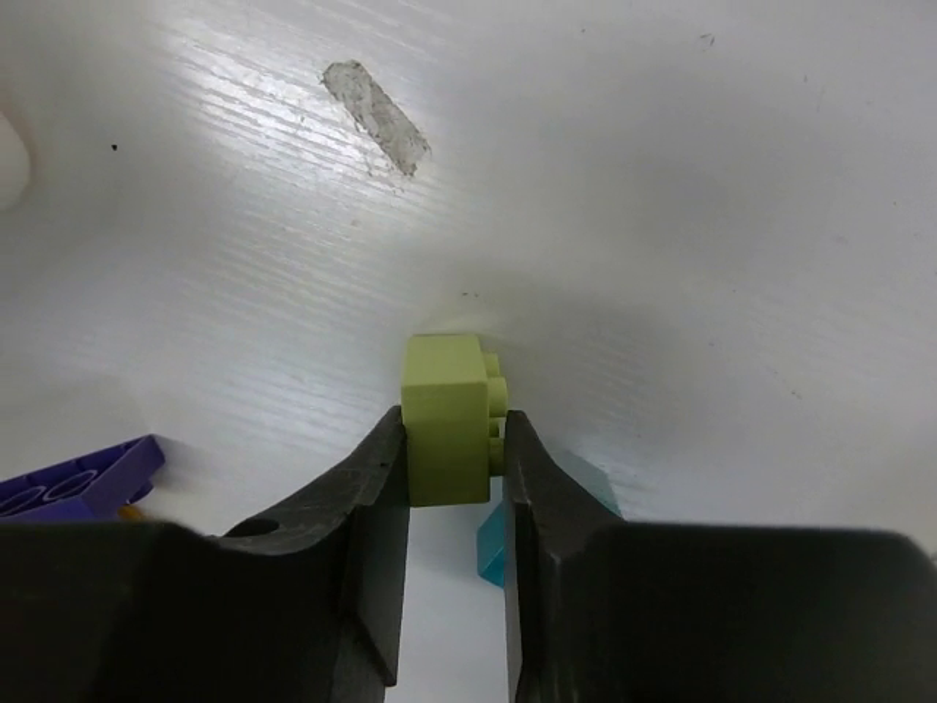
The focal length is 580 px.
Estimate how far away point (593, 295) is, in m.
0.15
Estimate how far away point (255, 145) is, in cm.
13.7
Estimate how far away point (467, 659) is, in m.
0.19
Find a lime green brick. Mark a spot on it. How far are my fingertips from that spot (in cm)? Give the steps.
Where the fingertips would meet: pixel (458, 421), depth: about 14.9 cm
Lime green brick: pixel (454, 388), depth: about 13.0 cm
Forward = object depth - fingertip depth = 13.0 - 14.9 = -1.9 cm
Right of the fingertips: about 0.0 cm
Down from the fingertips: about -1.0 cm
Total distance = sqrt(forward^2 + right^2 + down^2) = sqrt((-1.9)^2 + 0.0^2 + (-1.0)^2) = 2.1 cm
